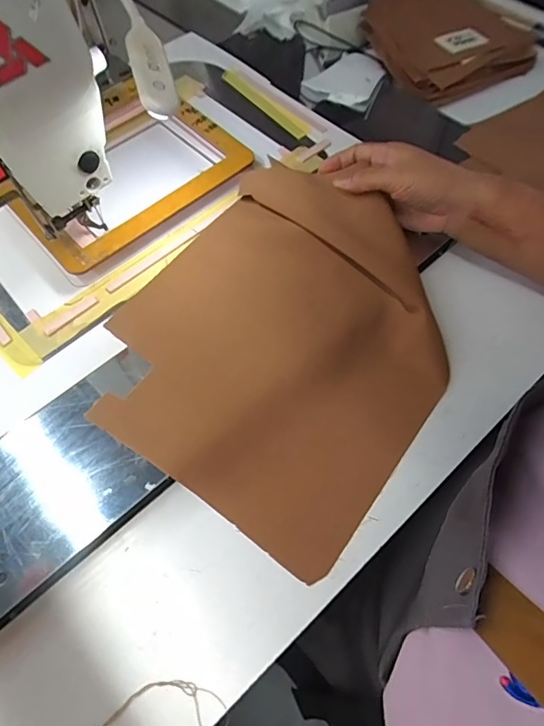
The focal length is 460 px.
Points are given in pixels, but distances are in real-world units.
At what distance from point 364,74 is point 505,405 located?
0.511 metres

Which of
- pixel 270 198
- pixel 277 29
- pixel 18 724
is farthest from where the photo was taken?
pixel 277 29

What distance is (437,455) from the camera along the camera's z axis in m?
0.384

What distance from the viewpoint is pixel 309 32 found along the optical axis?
2.064 ft

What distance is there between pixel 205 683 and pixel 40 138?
0.409m

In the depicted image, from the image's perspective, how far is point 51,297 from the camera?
1.490 feet

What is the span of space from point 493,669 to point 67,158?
1.403 feet

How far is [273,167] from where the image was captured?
488mm

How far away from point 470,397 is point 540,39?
0.580 meters

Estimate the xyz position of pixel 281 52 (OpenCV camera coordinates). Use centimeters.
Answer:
(1.5, -48.7, 71.7)

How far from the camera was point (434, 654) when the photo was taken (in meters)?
0.235

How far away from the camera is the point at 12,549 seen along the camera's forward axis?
0.346 m

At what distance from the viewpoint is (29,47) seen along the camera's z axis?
29.1cm

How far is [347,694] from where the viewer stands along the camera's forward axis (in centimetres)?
40.5

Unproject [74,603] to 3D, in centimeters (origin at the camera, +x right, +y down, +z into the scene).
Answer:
(-15.0, 18.2, 34.5)

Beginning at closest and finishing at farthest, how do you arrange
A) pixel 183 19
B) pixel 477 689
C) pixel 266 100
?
pixel 477 689 → pixel 266 100 → pixel 183 19

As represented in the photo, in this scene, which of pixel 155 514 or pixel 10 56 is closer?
pixel 10 56

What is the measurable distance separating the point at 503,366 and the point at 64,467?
1.295 feet

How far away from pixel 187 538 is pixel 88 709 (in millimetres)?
127

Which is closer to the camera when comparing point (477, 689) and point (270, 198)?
point (477, 689)

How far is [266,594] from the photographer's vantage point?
1.137 feet

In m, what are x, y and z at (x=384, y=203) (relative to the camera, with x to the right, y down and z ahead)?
(0.107, -0.151, 0.433)

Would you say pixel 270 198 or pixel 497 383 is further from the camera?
pixel 270 198
